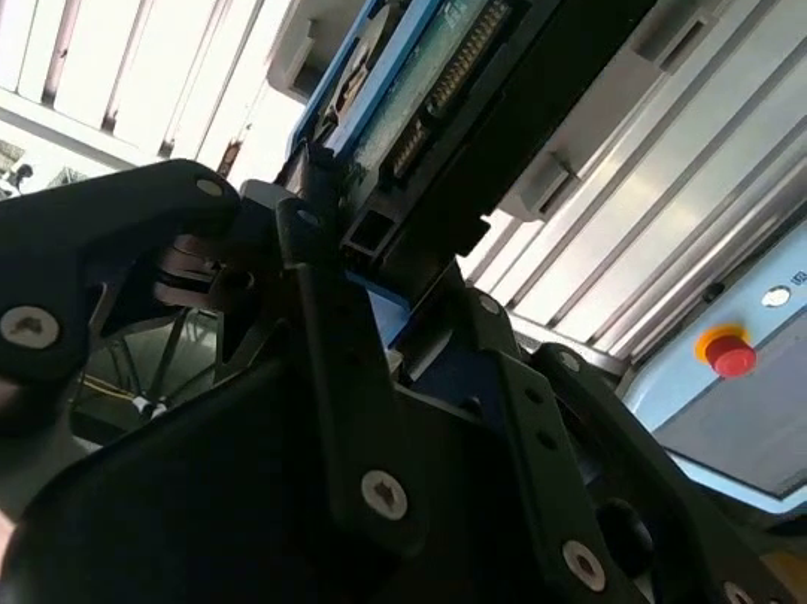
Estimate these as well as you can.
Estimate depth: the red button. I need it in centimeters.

41

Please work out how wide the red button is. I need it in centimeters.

3

